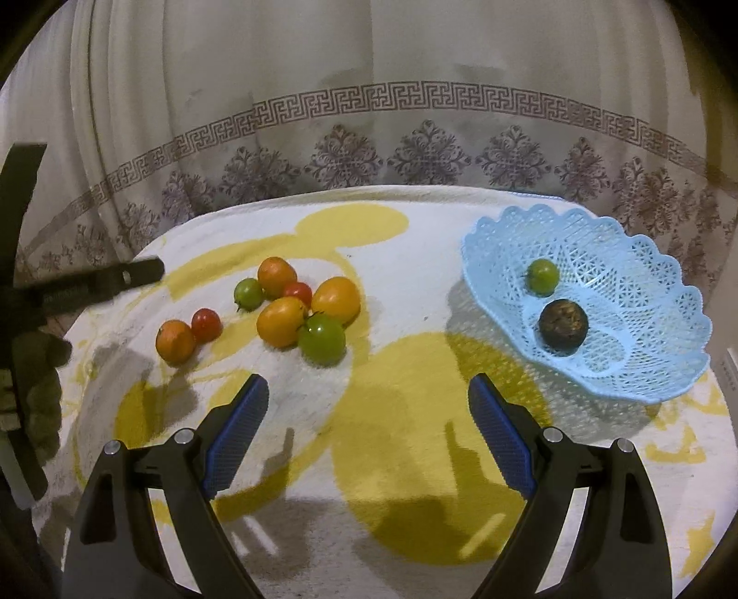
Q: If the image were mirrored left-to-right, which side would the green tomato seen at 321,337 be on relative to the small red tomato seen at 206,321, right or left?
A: left
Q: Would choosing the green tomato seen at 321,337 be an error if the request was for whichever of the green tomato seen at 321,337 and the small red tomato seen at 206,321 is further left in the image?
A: yes
